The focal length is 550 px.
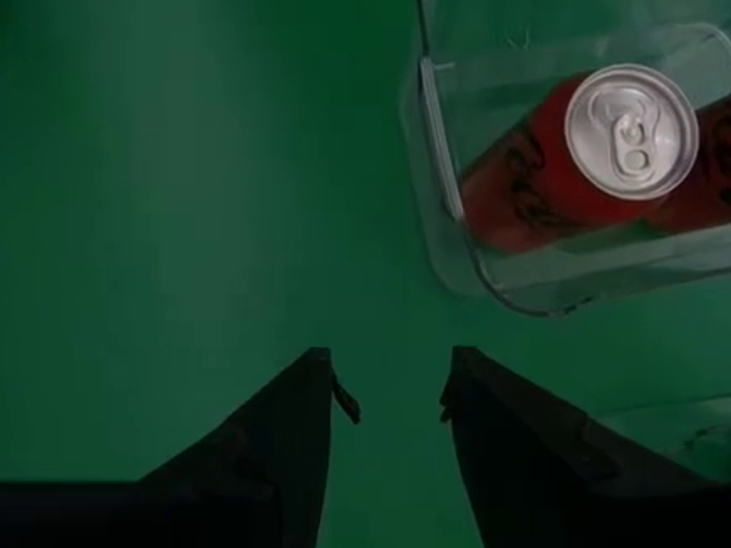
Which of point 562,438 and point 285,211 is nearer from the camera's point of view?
point 562,438

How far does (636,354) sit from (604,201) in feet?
0.561

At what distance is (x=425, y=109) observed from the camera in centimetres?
24.7

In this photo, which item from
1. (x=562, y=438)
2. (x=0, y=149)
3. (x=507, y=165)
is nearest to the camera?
(x=562, y=438)

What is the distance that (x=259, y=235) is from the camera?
0.330m

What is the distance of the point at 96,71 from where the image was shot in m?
0.324

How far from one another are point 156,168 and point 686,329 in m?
0.349

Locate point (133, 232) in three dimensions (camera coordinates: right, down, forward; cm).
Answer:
(-14.0, -2.5, 32.0)

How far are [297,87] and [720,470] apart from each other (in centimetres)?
36.2

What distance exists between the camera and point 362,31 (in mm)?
348

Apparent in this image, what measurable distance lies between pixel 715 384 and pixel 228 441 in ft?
1.257

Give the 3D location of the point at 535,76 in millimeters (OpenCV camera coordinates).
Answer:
(109, -128, 360)

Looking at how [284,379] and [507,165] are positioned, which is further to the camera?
[507,165]

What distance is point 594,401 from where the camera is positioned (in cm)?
35.0

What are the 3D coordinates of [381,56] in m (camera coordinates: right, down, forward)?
(0.010, -0.138, 0.348)

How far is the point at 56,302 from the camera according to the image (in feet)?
1.020

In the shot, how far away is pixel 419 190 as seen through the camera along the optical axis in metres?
0.344

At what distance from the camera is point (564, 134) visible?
219 millimetres

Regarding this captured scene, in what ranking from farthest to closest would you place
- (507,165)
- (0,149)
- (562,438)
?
(0,149) → (507,165) → (562,438)

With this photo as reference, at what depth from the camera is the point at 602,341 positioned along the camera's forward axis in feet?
1.158

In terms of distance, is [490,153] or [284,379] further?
[490,153]

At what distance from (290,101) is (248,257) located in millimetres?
101

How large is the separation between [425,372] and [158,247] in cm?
17.9
